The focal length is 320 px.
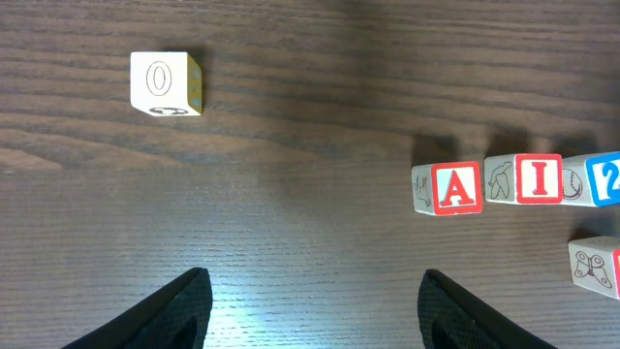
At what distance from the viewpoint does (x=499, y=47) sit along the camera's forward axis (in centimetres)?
21.6

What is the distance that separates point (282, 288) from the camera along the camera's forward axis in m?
0.201

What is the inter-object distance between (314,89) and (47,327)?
0.221 meters

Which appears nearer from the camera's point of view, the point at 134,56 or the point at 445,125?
the point at 134,56

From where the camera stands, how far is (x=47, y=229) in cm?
19.2

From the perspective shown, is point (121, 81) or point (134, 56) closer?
point (134, 56)

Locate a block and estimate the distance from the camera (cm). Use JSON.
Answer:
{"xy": [455, 187], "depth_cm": 18.0}

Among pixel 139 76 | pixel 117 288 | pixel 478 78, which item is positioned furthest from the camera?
pixel 478 78

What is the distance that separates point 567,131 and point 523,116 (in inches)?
1.32

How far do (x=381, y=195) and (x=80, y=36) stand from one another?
0.217 meters

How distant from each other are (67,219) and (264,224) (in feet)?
0.400

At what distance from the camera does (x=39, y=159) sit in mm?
193

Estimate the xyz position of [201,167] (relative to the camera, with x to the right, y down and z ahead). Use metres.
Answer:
(-0.070, -0.005, 0.200)

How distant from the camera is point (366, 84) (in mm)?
209

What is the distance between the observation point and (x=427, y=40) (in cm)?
21.3

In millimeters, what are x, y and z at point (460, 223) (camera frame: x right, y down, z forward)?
(99, 33, 210)

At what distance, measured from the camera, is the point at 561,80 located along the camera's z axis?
0.218 meters

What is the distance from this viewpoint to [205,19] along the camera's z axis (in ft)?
0.665
